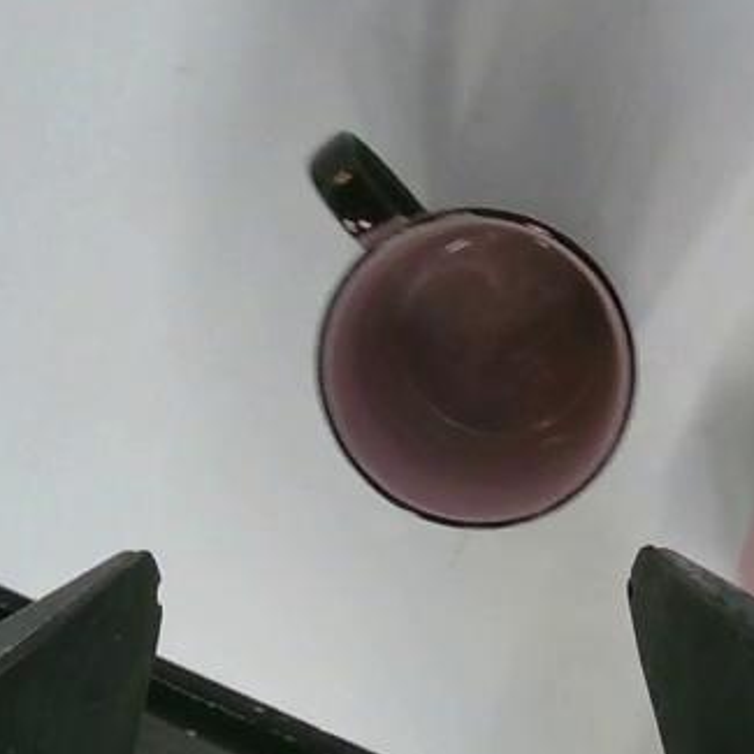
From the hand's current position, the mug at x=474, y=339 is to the right.
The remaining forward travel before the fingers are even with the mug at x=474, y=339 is 16 centimetres.
